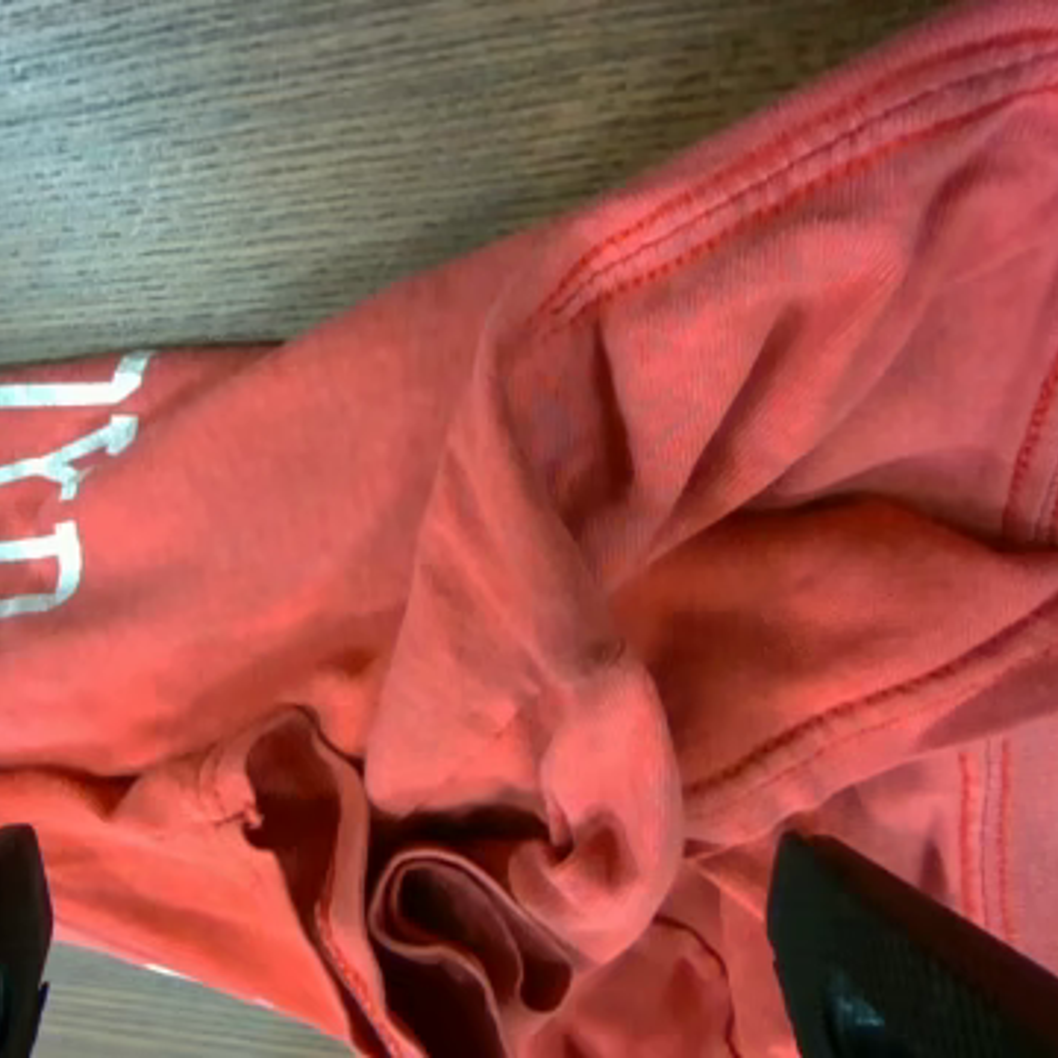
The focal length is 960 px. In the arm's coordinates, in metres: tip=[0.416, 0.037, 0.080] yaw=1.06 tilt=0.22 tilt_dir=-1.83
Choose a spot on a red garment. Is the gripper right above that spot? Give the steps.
Red garment: pixel (501, 598)
Going straight down, the gripper lands at: (509, 588)
Offset right in the image ≈ -0.002 m
Offset up in the image ≈ -0.002 m
Image right, in the arm's axes = (cos(yaw), sin(yaw)) = (cos(1.06), sin(1.06)) = (0.489, 0.872)
Image up, in the arm's axes = (-sin(yaw), cos(yaw)) = (-0.872, 0.489)
Move = offset right · image right + offset up · image up = -0.002 · (0.489, 0.872) + (-0.002) · (-0.872, 0.489) = (0.001, -0.003) m
New position = tip + move = (0.416, 0.037) + (0.001, -0.003) = (0.417, 0.034) m
Distance to move = √(0.001² + (-0.003)²) = 0.003 m
Lined up (within 0.02 m)? 0.003 < 0.02, so yes
